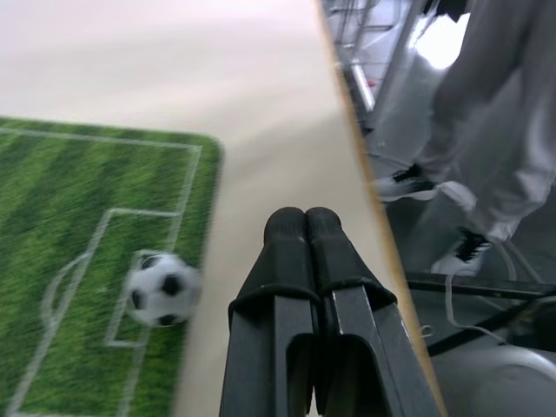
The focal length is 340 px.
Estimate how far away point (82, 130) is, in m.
0.211
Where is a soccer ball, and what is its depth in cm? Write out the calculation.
Location: (165, 286)
Endpoints: (127, 290), (199, 290)
Span in the image = 199 − 127 = 72 px
Physical span ≈ 2.5 cm
Depth = focal length × physical span / span in the image = 340 × 2.5 / 72 = 11.8 cm
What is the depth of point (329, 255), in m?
0.074
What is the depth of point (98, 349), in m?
0.120
